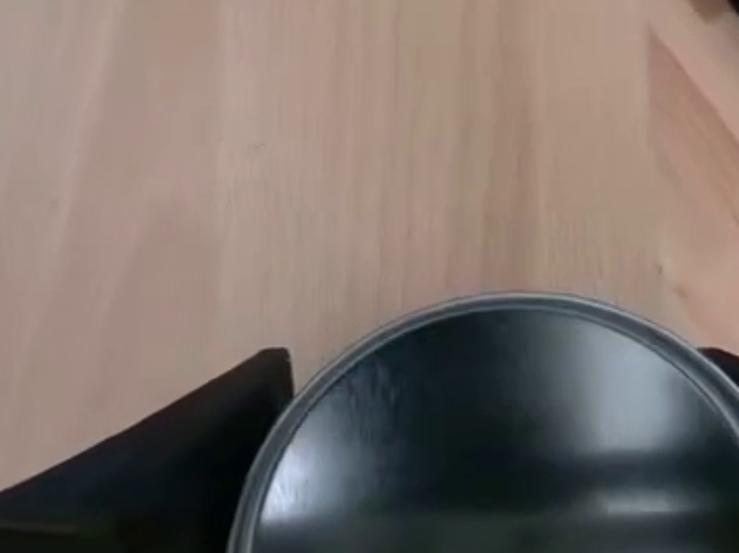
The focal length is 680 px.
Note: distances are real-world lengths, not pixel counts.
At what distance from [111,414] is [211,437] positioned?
116 mm

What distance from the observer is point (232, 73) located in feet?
0.618

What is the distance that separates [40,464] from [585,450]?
0.508ft

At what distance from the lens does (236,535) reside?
0.079 meters

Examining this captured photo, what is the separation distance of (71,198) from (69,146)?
0.047ft

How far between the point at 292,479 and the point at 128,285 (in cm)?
12.1

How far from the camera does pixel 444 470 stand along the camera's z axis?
7.9 cm

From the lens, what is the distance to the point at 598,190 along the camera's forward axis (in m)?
0.180

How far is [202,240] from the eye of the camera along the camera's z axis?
0.186 m

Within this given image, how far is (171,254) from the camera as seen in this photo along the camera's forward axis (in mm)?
186

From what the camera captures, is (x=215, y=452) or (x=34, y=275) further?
(x=34, y=275)

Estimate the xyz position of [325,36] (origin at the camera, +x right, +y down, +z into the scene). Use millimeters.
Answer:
(-12, -66, 187)

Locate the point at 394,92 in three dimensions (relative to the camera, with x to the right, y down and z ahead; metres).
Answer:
(0.007, -0.051, 0.185)

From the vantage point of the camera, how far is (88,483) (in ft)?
0.222

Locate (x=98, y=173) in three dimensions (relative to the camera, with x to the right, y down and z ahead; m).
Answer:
(-0.072, -0.028, 0.189)

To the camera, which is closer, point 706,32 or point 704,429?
point 704,429

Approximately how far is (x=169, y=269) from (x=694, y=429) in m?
0.143

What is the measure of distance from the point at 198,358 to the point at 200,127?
0.062 metres

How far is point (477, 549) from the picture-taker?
0.077 meters

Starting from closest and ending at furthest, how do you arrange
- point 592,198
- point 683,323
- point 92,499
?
point 92,499 → point 592,198 → point 683,323

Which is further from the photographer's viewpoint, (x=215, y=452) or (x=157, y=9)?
(x=157, y=9)

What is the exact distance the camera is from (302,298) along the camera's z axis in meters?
0.183

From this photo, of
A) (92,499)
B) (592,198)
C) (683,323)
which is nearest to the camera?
(92,499)
